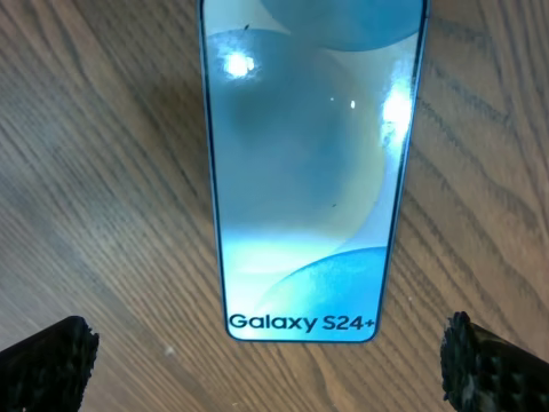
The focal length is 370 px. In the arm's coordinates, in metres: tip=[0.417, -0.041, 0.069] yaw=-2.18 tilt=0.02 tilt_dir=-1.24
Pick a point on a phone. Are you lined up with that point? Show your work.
Phone: at (313, 172)
Going straight down, the gripper lands at: (269, 221)
Offset right in the image ≈ 0.016 m
Offset up in the image ≈ 0.022 m
Image right, in the arm's axes = (cos(yaw), sin(yaw)) = (cos(-2.18), sin(-2.18)) = (-0.572, -0.820)
Image up, in the arm's axes = (-sin(yaw), cos(yaw)) = (0.820, -0.572)
Move = offset right × image right + offset up × image up = 0.016 × (-0.572, -0.820) + 0.022 × (0.820, -0.572) = (0.009, -0.026) m
Goal = tip + move = (0.417, -0.041) + (0.009, -0.026) = (0.426, -0.067) m
Length of the move = √(0.009² + (-0.026)²) = 0.028 m
Lined up (within 0.02 m)? 0.028 ≥ 0.02, so no
